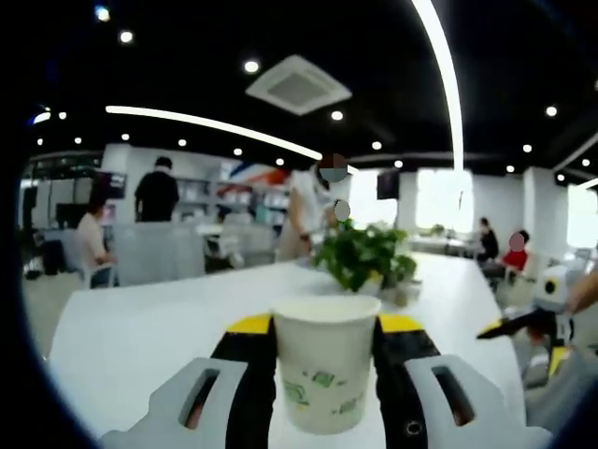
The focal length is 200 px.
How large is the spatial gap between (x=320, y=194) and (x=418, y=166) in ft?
15.602

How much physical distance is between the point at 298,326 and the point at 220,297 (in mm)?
688

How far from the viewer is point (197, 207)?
4170mm

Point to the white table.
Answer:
(140, 338)

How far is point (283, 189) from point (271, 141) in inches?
94.88

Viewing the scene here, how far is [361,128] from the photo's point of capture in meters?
3.726

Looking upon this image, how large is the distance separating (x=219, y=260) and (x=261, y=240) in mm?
666

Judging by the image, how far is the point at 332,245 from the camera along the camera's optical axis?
0.677m

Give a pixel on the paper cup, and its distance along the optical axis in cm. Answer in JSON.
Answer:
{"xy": [325, 360], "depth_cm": 7.8}

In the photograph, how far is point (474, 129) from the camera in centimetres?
255.3

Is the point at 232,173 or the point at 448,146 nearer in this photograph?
the point at 448,146

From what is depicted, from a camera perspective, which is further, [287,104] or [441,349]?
[287,104]

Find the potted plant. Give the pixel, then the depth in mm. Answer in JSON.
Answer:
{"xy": [360, 253], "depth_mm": 601}

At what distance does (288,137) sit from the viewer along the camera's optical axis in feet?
14.648

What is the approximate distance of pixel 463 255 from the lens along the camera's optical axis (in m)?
2.635

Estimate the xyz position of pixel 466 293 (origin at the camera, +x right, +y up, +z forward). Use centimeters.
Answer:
(69.9, -29.8, 72.1)

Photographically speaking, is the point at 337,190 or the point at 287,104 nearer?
the point at 287,104

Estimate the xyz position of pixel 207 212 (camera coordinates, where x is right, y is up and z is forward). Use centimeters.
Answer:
(-276.8, 43.5, 438.8)

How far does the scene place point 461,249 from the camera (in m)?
2.495

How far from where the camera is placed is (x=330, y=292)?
797 mm
